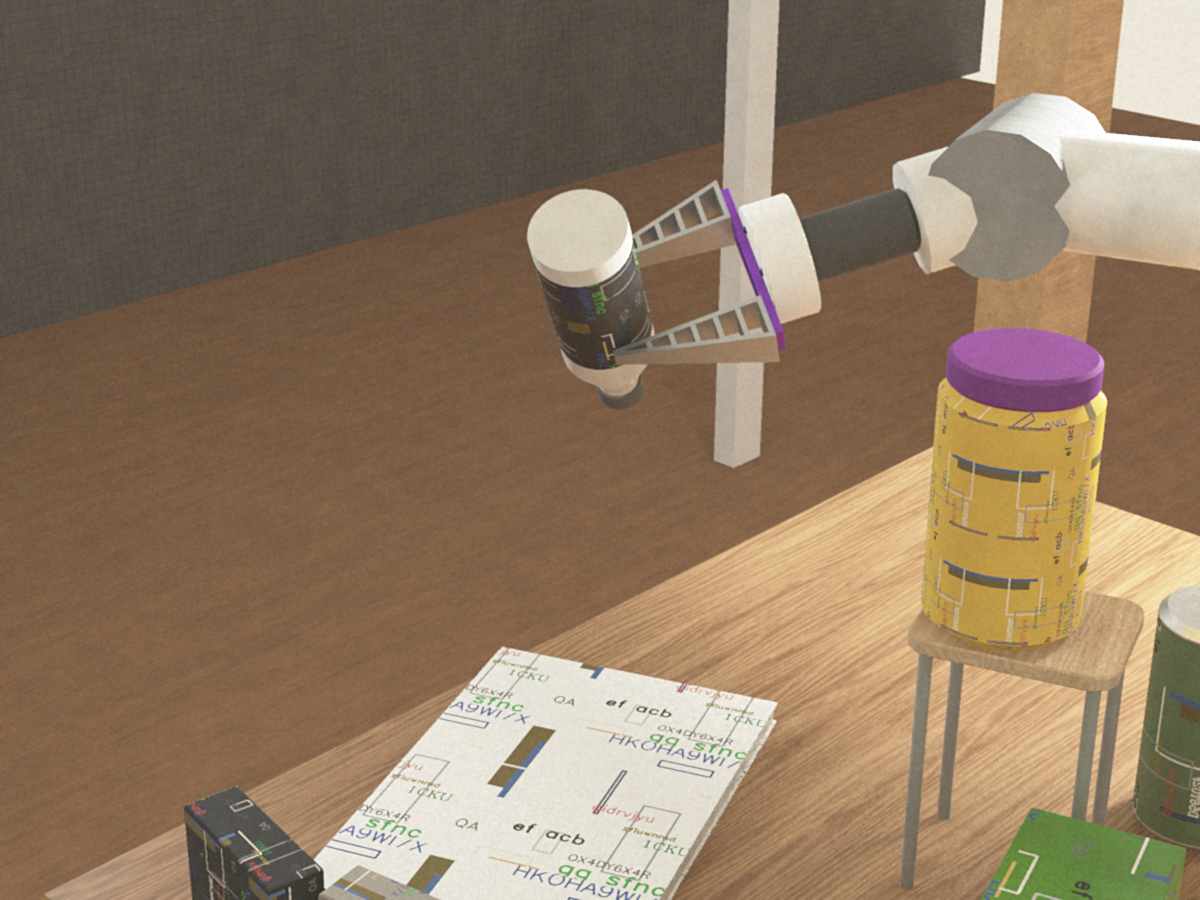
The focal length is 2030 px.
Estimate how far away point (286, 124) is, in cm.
435.9
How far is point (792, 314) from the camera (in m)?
1.241
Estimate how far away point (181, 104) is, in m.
4.155
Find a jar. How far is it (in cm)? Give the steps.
Location: (1013, 488)
Opposite edges: (994, 649), (1029, 329)
Apparent size = sqrt((1029 - 994)**2 + (649 - 329)**2) = 322 px
Real size ~ 14.5 cm
Depth = focal length * real size / apparent size = 2030 * 14.5 / 322 = 91.4 cm
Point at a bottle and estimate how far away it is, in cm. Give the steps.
Location: (592, 289)
Opposite edges: (550, 313), (643, 286)
Apparent size = sqrt((643 - 550)**2 + (313 - 286)**2) = 97 px
Real size ~ 5.8 cm
Depth = focal length * real size / apparent size = 2030 * 5.8 / 97 = 121.4 cm
